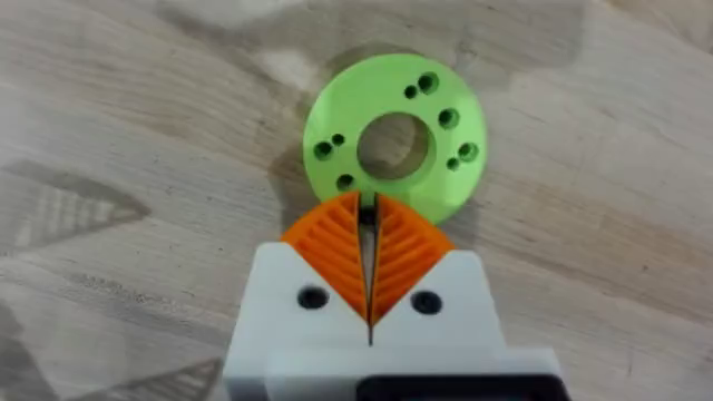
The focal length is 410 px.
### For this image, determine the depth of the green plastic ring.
Around 0.205 m

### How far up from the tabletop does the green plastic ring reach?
Around 0.019 m

